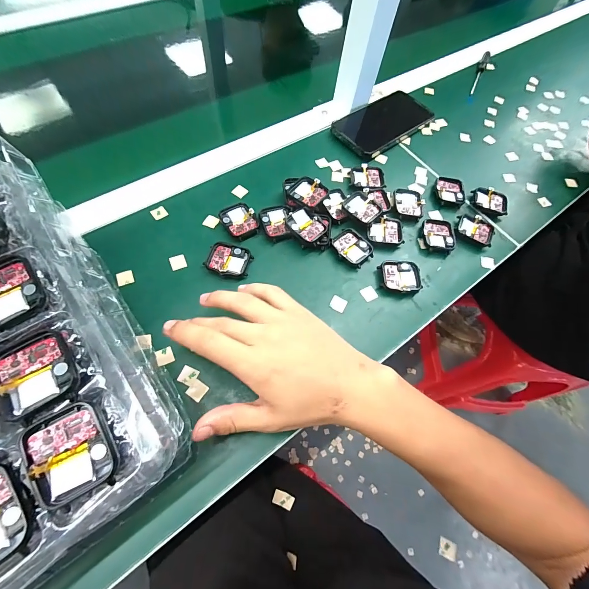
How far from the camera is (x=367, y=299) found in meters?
0.329

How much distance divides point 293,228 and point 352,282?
0.295 feet

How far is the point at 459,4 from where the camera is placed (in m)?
1.447

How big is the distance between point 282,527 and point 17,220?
0.407m

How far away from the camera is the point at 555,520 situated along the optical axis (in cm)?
23.7

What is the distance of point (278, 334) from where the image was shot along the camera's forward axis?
0.235m

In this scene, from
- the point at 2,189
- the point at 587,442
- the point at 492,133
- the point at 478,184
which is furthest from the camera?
the point at 587,442

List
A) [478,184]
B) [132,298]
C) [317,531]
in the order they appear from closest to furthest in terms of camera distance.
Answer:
[132,298] → [317,531] → [478,184]

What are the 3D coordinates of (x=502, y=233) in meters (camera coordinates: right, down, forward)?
(0.266, -0.078, 0.385)

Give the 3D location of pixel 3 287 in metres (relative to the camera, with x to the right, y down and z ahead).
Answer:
(-0.181, -0.004, 0.187)

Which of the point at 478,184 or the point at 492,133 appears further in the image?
the point at 492,133

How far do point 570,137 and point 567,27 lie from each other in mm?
357

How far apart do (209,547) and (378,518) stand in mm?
753

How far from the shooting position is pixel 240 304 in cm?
25.5

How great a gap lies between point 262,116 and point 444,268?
0.788 m

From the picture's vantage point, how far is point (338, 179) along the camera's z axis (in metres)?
0.401

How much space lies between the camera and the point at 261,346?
226mm

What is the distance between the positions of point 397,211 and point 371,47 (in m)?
0.212

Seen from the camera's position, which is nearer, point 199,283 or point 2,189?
point 2,189

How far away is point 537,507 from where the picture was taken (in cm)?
24.2

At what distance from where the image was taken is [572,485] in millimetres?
1008

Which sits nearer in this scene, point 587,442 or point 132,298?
point 132,298

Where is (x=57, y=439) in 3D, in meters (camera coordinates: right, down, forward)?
(-0.123, 0.075, 0.156)
